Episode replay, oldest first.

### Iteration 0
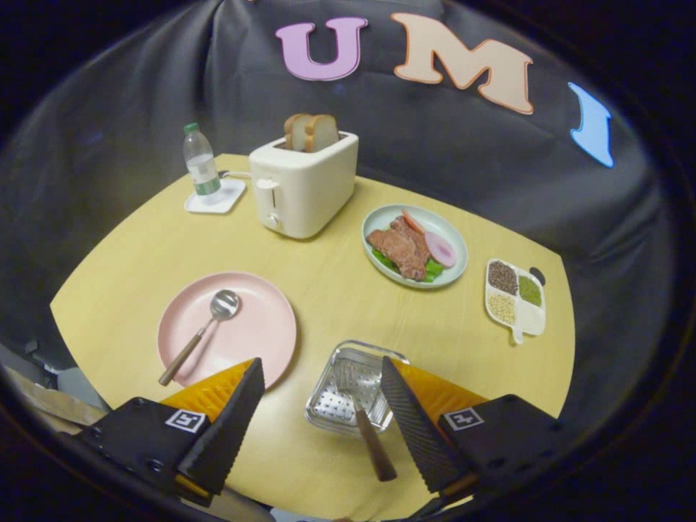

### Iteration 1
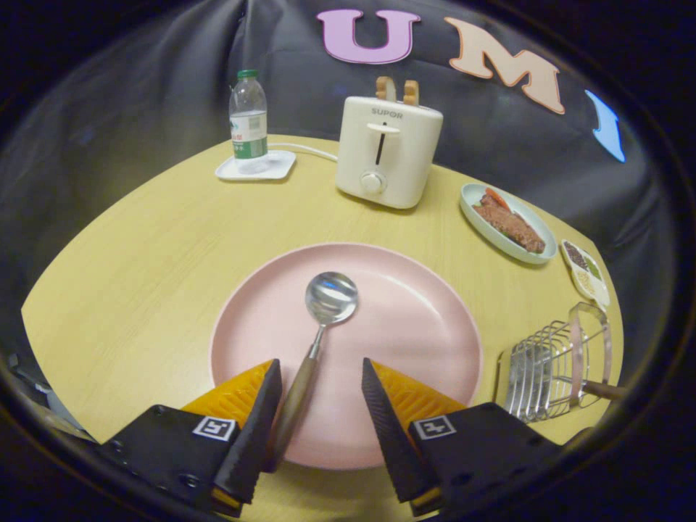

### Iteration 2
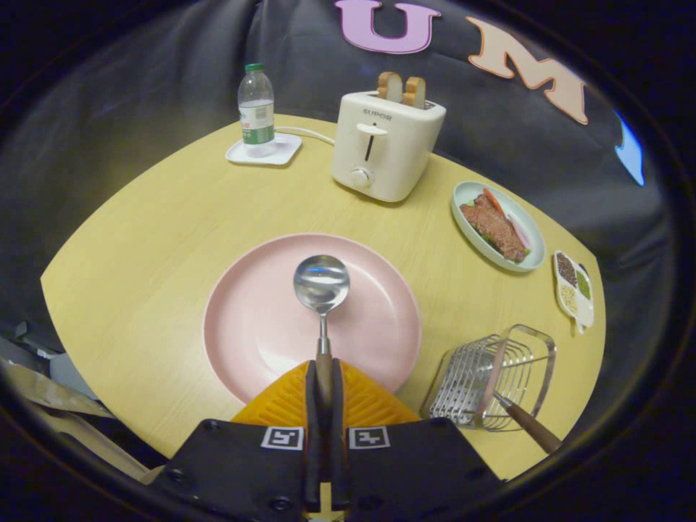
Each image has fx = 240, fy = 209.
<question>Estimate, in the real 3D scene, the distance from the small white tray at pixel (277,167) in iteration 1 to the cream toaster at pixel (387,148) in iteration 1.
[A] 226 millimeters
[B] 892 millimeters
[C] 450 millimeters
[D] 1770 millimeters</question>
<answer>[A] 226 millimeters</answer>
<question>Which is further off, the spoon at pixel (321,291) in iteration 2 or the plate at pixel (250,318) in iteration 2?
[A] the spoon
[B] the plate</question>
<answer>[B] the plate</answer>
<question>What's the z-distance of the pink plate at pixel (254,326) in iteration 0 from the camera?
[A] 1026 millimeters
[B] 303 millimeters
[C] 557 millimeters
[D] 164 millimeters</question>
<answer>[B] 303 millimeters</answer>
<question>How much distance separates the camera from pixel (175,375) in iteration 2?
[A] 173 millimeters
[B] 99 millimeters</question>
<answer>[A] 173 millimeters</answer>
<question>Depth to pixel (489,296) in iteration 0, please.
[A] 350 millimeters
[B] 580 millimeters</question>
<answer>[A] 350 millimeters</answer>
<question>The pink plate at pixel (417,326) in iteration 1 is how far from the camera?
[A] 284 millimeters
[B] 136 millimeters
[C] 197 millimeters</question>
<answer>[C] 197 millimeters</answer>
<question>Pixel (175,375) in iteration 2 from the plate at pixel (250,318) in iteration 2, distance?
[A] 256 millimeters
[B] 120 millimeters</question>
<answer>[B] 120 millimeters</answer>
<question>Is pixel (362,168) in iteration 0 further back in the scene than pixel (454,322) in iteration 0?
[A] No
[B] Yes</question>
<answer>[B] Yes</answer>
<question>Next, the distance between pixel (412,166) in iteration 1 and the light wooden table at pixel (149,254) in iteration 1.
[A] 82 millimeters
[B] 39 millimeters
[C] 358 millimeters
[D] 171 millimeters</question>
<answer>[C] 358 millimeters</answer>
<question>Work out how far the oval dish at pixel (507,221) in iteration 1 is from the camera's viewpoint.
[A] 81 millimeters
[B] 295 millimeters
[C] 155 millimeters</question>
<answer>[B] 295 millimeters</answer>
